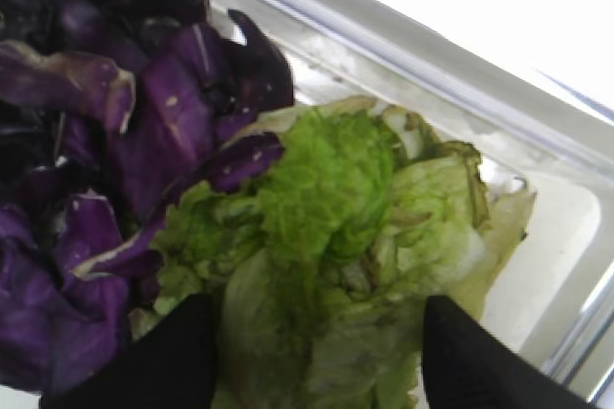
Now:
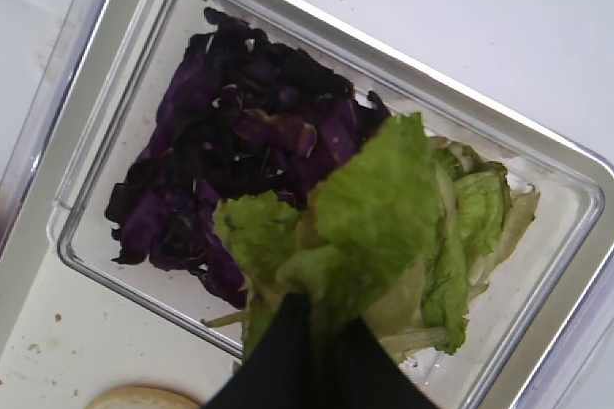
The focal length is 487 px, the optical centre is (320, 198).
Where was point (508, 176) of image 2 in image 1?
[482, 166]
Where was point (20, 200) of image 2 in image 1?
out of view
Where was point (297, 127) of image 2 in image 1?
[106, 77]
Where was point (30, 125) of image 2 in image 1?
out of view
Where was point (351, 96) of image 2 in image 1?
[203, 20]
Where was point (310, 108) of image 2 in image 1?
[130, 43]
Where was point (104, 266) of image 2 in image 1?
out of view
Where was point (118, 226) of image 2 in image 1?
out of view
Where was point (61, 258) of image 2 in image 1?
out of view
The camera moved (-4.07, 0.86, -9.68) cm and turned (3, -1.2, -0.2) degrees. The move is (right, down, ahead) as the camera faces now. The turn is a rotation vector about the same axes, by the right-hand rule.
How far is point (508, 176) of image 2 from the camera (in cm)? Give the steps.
Match in image 1: (482, 166)
Lens distortion: small
Corrected for the turn = (482, 166) rotated by (-3, 1.2, 0.2) degrees = (493, 192)
Shift in y = 192 - 176 = 16 px
Pixels from centre = 192 - 198 = -6 px
Depth = (focal length * move down - pixels from centre * move ahead) / shift = (487 * 0.86 - (-6) * (-9.68)) / 16 = (418.82 - 58.08) / 16 = 360.74 / 16 = 22.5 cm
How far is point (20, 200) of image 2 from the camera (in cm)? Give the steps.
Match in image 1: out of view, so can't triangulate
Depth ~ 24.2 cm
